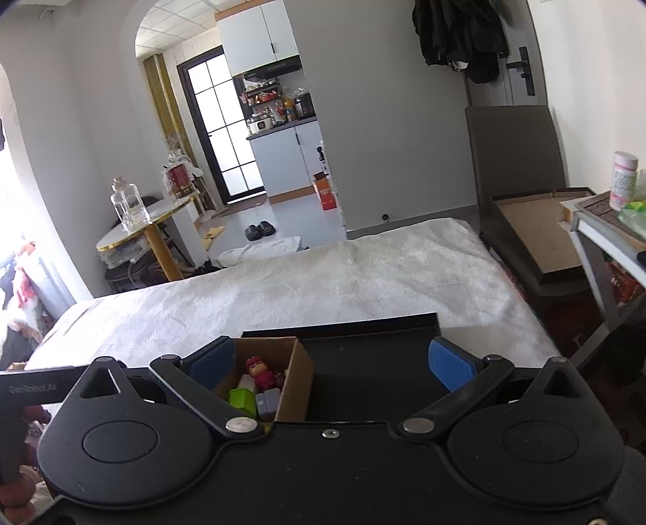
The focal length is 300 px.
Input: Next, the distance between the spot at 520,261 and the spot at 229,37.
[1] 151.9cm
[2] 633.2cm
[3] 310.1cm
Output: 3
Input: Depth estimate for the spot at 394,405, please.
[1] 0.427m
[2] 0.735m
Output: 1
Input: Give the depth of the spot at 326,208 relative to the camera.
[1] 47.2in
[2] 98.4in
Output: 2
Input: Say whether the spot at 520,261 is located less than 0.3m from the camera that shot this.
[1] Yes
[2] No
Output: 2
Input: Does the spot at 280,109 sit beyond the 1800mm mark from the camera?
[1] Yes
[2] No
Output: 1
